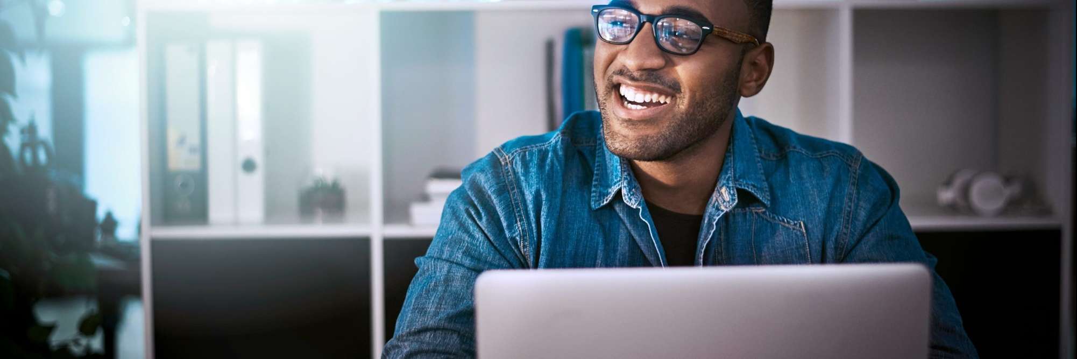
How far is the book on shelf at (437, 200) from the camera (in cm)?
209.4
